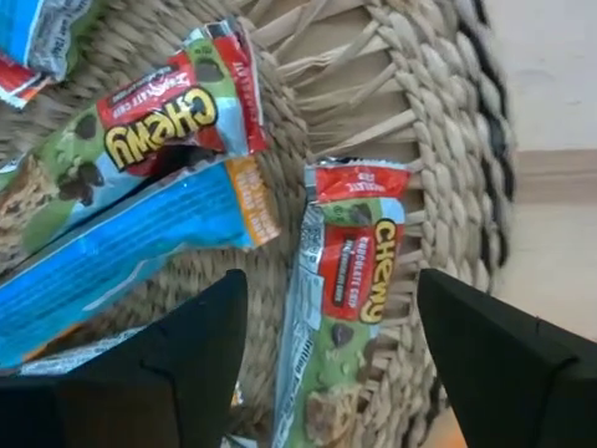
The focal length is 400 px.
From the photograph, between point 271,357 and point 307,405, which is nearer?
point 307,405

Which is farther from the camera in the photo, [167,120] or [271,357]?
[271,357]

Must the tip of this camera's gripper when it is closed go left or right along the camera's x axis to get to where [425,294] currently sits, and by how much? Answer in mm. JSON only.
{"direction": "right", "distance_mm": 21}

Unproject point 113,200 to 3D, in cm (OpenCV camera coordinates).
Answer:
(-5.6, -0.7, 12.2)

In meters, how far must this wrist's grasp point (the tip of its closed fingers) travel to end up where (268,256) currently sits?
0.047

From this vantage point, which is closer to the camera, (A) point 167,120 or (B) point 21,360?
(A) point 167,120

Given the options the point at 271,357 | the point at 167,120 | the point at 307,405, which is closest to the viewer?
the point at 167,120

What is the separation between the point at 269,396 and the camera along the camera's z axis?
0.168 metres

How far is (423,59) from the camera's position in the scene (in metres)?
0.125

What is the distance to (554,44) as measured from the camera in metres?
0.123

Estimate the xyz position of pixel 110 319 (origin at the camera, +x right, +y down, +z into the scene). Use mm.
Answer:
(-75, 38, 162)

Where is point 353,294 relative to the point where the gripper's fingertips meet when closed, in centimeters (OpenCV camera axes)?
(0.5, 0.4, 1.5)

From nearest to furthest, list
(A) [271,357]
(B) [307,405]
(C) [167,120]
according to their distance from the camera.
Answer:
(C) [167,120], (B) [307,405], (A) [271,357]

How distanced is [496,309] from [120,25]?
0.446 feet

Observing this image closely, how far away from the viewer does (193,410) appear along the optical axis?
66mm

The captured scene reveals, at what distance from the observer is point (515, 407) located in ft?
0.223

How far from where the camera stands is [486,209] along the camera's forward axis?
0.136 meters

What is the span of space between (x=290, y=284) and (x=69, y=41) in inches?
4.11

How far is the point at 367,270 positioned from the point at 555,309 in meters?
0.080

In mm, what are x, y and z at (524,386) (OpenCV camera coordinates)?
(37, 27, 66)

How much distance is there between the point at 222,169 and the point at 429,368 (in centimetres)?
10.9

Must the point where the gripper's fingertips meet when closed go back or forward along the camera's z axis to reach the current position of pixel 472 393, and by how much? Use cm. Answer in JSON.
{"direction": "back", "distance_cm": 2.8}

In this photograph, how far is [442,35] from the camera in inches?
4.82

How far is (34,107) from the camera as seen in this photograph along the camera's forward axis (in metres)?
0.141

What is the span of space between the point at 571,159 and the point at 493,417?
9.8 cm

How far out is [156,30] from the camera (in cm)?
12.9

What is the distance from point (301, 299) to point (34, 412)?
0.103 metres
